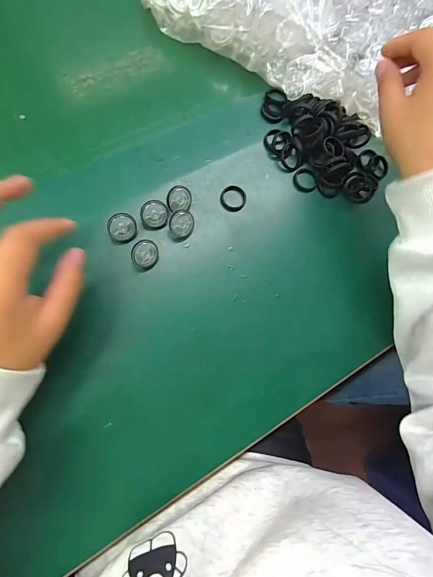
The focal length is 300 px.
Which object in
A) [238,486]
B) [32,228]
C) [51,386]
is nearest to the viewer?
[32,228]

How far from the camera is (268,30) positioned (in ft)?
0.968

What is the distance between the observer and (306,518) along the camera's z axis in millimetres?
236

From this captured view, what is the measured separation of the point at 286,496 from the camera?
277 millimetres

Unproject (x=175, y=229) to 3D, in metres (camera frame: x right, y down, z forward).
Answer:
(-0.038, -0.054, 0.276)

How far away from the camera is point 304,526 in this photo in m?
0.228

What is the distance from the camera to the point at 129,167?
28.6 centimetres

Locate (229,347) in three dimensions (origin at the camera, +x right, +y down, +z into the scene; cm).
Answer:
(1.2, 5.6, 28.6)

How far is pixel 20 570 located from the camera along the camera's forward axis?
0.777 feet

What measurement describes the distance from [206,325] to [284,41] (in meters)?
0.286

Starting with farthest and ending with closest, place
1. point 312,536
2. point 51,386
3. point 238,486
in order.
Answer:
1. point 238,486
2. point 51,386
3. point 312,536

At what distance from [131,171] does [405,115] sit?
0.232 metres

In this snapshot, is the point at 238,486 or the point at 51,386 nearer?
the point at 51,386

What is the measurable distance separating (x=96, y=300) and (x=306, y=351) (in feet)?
0.662

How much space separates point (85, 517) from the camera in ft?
0.878

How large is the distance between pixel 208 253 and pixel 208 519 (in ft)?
0.725

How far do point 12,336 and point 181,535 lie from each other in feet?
0.592

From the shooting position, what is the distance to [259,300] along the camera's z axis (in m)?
0.293

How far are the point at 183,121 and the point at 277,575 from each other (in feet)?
1.276

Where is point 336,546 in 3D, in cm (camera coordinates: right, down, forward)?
(8.2, 17.6, 20.6)

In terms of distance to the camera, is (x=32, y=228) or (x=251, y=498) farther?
(x=251, y=498)

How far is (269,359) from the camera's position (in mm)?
284

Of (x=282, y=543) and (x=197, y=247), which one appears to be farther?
(x=197, y=247)
